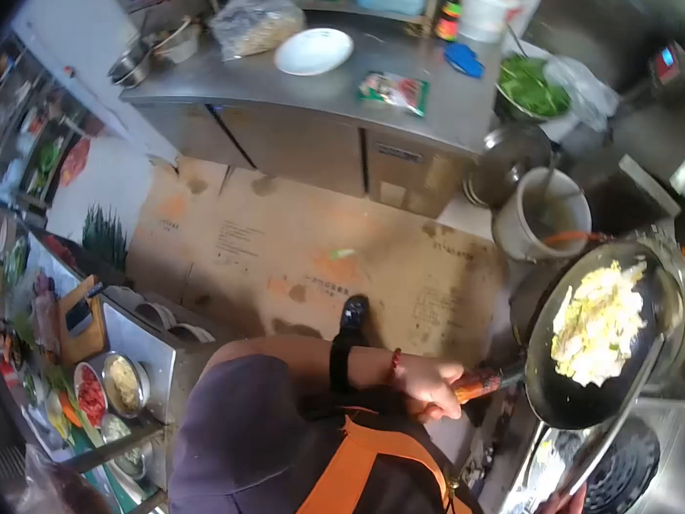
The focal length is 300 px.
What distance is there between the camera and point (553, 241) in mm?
1066

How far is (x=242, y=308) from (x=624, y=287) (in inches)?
59.04

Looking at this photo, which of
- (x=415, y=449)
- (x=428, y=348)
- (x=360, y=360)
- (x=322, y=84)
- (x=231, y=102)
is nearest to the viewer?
(x=415, y=449)

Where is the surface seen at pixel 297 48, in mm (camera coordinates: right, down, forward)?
(-162, -597, 722)

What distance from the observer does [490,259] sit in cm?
137.5

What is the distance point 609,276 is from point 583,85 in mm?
943

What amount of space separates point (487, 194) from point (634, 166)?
74.7 cm

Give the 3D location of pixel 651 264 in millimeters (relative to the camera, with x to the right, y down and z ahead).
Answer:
(531, 9, 317)

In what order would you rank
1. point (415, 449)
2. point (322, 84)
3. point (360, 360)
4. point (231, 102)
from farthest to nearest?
point (231, 102), point (322, 84), point (360, 360), point (415, 449)

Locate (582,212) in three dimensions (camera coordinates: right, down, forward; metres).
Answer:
(1.036, -0.210, 1.004)

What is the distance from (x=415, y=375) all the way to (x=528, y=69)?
4.486 feet

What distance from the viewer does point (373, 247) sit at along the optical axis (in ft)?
4.863

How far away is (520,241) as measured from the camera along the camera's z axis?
3.648 ft

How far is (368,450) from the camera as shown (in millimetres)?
207

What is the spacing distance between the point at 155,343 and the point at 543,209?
1.482 metres

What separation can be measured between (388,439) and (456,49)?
3.357 feet

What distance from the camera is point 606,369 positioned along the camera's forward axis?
40.1 cm

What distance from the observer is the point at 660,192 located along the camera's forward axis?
0.689 m

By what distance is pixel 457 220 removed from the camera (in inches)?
57.96

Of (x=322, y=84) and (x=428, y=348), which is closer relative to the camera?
(x=322, y=84)

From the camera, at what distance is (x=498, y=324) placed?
1.328 m

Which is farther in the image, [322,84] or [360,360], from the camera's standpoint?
[322,84]
